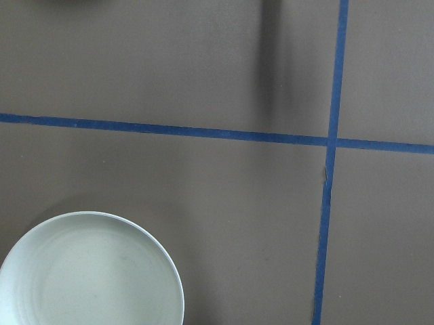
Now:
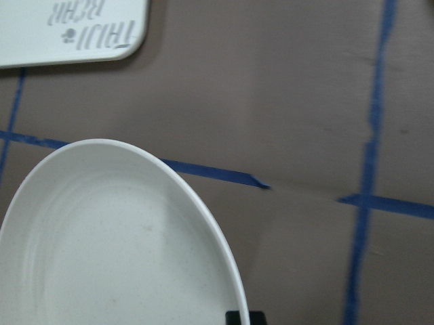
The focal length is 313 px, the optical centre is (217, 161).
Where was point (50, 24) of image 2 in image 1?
out of view
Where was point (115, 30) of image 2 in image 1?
out of view
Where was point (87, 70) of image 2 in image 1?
out of view
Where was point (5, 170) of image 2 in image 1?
out of view
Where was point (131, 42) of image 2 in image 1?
out of view
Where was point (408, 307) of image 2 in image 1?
[16, 183]
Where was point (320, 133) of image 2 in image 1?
out of view
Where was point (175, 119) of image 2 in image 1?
out of view
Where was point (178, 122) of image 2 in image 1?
out of view
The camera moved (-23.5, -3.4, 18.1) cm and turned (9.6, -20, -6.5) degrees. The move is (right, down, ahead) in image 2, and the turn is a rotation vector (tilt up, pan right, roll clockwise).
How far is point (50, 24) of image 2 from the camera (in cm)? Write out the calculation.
Match in image 1: out of view, so can't triangulate
Depth ≈ 37.3 cm
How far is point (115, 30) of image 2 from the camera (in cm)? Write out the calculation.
Match in image 1: out of view, so can't triangulate
Depth ≈ 33.7 cm
